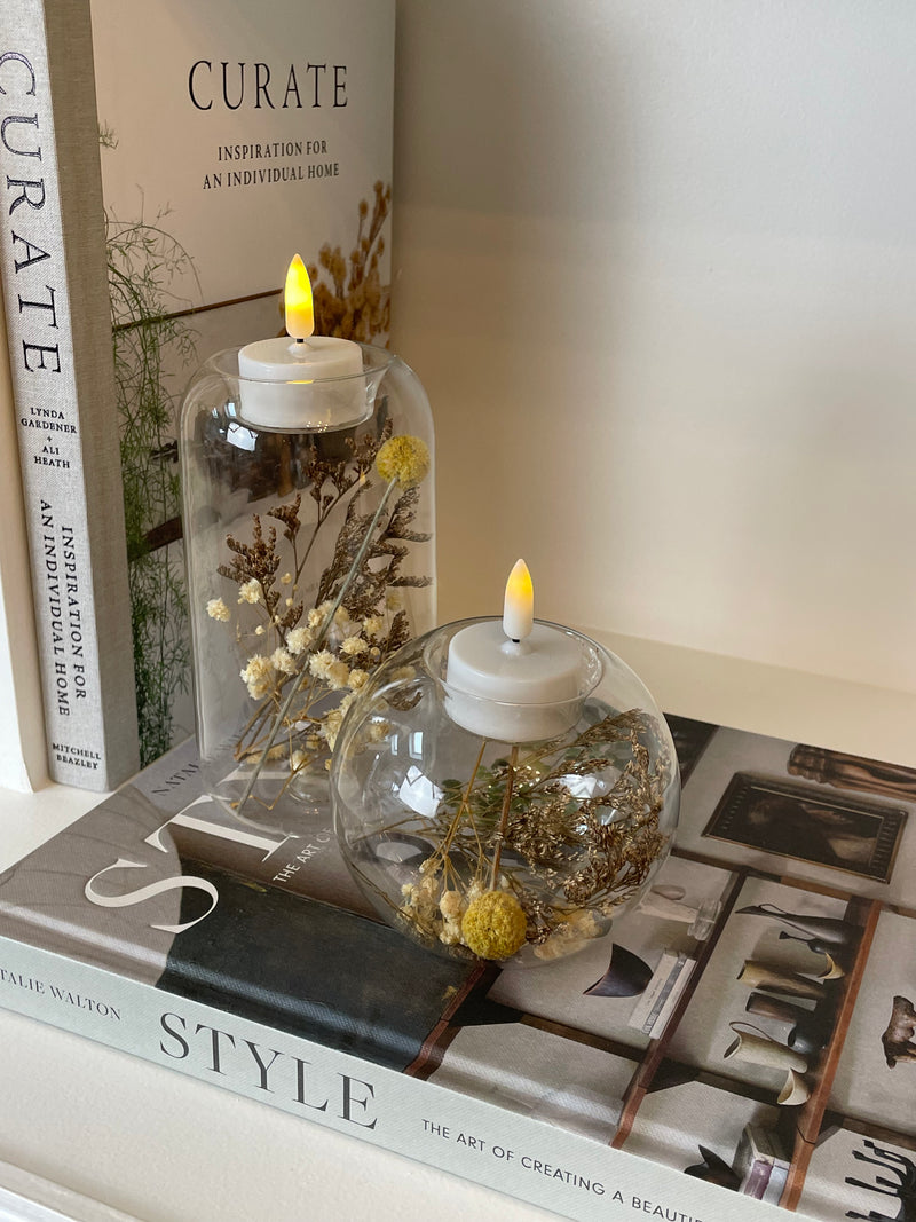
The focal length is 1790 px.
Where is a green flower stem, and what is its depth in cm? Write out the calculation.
Location: (321, 639)
Edge pixels: (239, 813), (396, 475)
Size in pixels = sqrt((396 - 239)**2 + (813 - 475)**2) = 373 px
Real size ~ 12.0 cm
Distance from the camera = focal length * real size / size in pixels = 1790 * 12.0 / 373 = 57.6 cm
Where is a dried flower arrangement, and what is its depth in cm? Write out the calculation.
Location: (339, 613)
Edge pixels: (239, 806), (386, 425)
Size in pixels = sqrt((386 - 239)**2 + (806 - 425)**2) = 408 px
Real size ~ 13.4 cm
Distance from the camera = focal length * real size / size in pixels = 1790 * 13.4 / 408 = 58.8 cm
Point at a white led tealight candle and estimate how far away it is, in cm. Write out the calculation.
Location: (513, 672)
Edge pixels: (513, 741), (520, 560)
Size in pixels = sqrt((520 - 513)**2 + (741 - 560)**2) = 181 px
Real size ~ 5.0 cm
Distance from the camera = focal length * real size / size in pixels = 1790 * 5.0 / 181 = 49.4 cm
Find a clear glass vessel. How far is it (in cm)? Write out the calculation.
Location: (294, 568)
Edge pixels: (266, 825), (361, 345)
Size in pixels = sqrt((361 - 266)**2 + (825 - 345)**2) = 489 px
Real size ~ 16.2 cm
Distance from the camera = focal length * real size / size in pixels = 1790 * 16.2 / 489 = 59.3 cm
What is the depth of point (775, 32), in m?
0.662
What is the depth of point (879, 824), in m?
0.600
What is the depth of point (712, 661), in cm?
75.9
